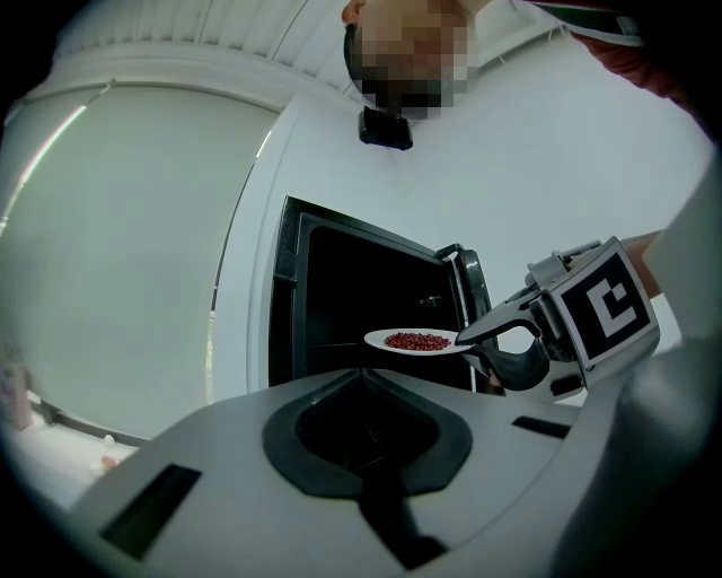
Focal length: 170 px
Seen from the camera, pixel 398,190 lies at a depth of one hundred twenty-nine centimetres.
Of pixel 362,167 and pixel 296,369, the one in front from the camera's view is pixel 296,369.
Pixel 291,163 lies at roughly seventy centimetres from the camera.
